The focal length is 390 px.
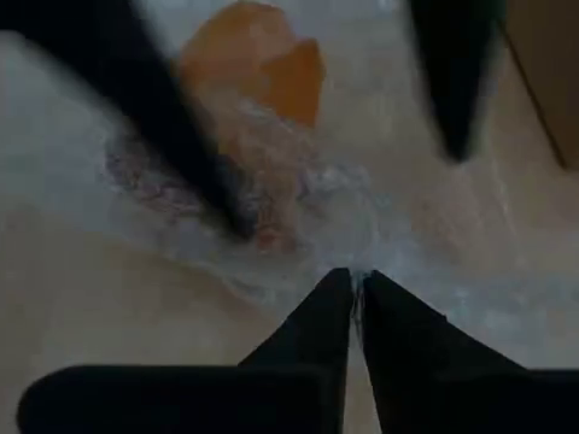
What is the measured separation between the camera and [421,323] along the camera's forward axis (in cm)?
7.0

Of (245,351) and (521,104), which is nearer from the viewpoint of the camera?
(245,351)

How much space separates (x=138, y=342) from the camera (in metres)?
0.197

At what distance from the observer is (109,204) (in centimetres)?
22.7

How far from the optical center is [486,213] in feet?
0.858

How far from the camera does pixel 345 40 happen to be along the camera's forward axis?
31.2 centimetres

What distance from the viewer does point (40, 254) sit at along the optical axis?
0.691 feet

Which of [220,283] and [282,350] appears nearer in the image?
[282,350]

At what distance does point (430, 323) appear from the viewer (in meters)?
0.070

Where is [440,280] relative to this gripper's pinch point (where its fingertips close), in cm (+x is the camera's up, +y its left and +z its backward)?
(-2.0, -7.6, -12.7)

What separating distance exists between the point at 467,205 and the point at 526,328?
86mm

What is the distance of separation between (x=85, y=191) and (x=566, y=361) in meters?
0.302

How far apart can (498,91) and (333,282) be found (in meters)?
0.300

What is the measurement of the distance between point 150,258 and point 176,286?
22mm

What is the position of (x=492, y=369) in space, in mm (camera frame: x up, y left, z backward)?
(-22, -29, -54)

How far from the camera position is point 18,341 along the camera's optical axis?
19.1 cm

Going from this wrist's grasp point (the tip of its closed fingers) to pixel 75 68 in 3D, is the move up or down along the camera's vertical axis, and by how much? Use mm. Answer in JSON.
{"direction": "up", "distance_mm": 50}

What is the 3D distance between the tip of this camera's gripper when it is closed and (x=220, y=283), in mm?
123

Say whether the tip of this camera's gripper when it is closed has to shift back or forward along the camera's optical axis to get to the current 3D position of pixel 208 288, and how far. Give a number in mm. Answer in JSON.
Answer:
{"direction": "forward", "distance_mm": 106}

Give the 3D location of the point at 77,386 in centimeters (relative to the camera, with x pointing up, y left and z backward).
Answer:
(-1.5, 1.8, -3.5)

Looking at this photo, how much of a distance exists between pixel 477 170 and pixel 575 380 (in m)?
0.272

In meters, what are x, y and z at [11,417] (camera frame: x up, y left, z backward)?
(-0.089, 0.122, -0.179)

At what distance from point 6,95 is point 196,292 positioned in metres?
0.172

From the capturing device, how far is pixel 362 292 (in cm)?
9.2

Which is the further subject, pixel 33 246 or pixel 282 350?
pixel 33 246

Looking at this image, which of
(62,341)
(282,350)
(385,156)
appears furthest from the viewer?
(385,156)

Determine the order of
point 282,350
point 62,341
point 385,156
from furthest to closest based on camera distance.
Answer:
point 385,156 > point 62,341 > point 282,350
